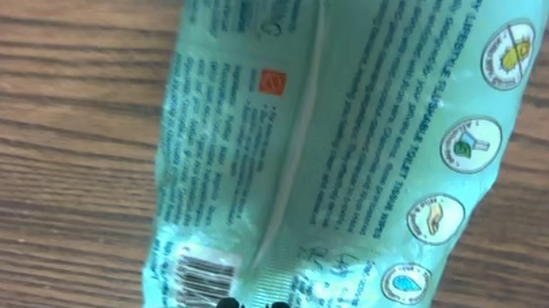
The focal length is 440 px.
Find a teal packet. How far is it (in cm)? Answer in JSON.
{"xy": [359, 42], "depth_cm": 8.5}
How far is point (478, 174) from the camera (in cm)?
9.4
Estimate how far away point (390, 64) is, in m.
0.085
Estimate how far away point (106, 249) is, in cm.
13.9
